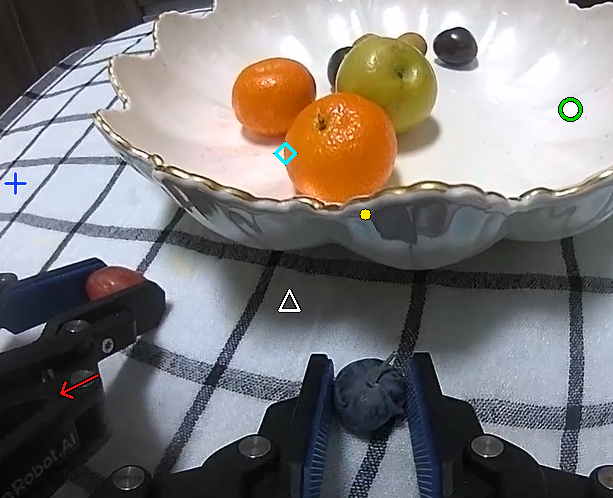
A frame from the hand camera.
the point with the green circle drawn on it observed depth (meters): 0.192
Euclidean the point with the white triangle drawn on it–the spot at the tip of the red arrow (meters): 0.092
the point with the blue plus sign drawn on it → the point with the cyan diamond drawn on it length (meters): 0.215
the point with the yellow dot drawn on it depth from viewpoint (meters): 0.093
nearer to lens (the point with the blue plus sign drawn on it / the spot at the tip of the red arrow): spot at the tip of the red arrow
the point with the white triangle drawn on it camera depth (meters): 0.158
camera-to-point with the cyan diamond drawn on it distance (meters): 0.170
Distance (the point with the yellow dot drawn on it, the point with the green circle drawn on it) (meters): 0.179
